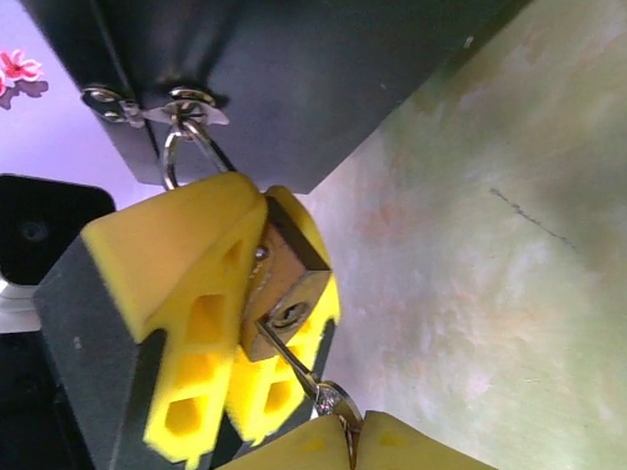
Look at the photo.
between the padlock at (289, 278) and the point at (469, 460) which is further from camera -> the padlock at (289, 278)
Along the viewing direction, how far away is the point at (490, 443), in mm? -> 147mm
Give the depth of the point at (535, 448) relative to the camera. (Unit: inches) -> 4.9in
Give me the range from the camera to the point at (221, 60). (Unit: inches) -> 4.5in
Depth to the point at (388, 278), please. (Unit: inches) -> 8.9in
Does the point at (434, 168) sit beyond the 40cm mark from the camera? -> no
